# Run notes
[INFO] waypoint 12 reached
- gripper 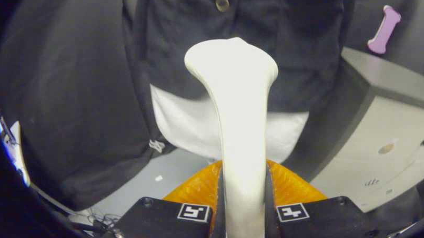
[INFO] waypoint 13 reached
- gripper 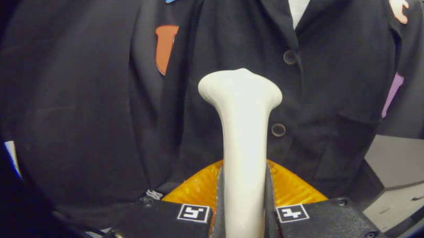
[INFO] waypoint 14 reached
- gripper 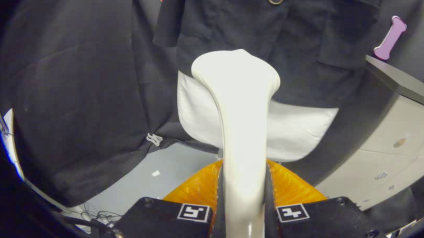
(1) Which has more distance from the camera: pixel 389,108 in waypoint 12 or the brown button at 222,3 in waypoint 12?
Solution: brown button at 222,3 in waypoint 12
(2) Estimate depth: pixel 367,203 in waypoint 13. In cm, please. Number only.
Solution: 19
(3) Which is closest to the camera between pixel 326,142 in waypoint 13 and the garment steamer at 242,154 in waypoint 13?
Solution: garment steamer at 242,154 in waypoint 13
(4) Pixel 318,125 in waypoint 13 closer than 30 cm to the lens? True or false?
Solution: true
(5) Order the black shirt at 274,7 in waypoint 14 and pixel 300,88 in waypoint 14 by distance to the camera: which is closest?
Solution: black shirt at 274,7 in waypoint 14
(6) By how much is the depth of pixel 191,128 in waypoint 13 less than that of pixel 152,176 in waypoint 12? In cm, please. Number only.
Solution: 97
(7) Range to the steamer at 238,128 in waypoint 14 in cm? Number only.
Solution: 13
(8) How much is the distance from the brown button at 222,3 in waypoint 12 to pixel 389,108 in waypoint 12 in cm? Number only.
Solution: 32
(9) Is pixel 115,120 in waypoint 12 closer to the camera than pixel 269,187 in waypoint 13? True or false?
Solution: false
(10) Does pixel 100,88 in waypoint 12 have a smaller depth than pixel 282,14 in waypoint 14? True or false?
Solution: false
